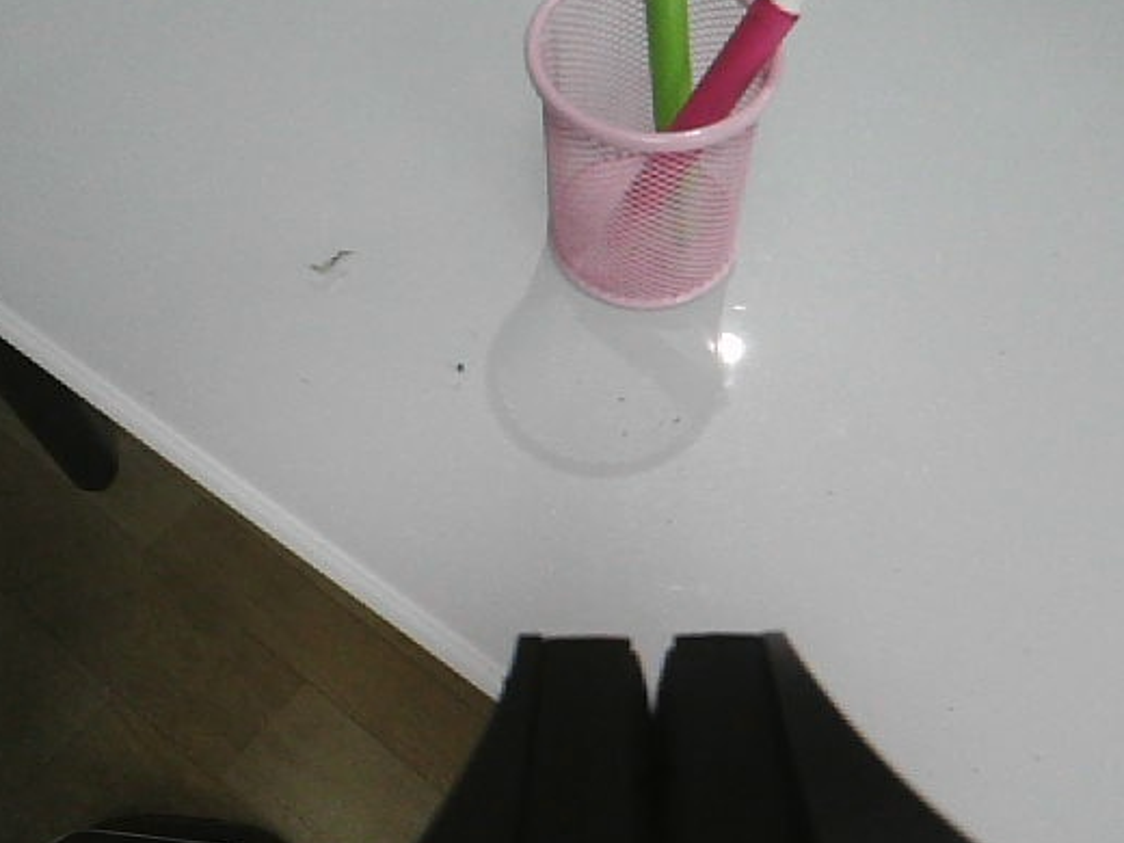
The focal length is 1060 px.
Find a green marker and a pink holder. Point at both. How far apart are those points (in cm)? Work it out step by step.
Green marker: pixel (673, 70), depth ≈ 39.2 cm
Pink holder: pixel (645, 199), depth ≈ 37.9 cm
Gap across the image ≈ 5.1 cm
Depth gap = 39.2 − 37.9 = 1.3 cm
Distance = √(gap across the image² + depth gap²) = √(5.1² + 1.3²) = 5.3 cm
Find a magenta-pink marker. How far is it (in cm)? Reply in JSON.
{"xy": [774, 11], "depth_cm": 35.2}
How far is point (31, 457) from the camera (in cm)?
123.0
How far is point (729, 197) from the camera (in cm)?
39.9
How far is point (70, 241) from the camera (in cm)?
44.3
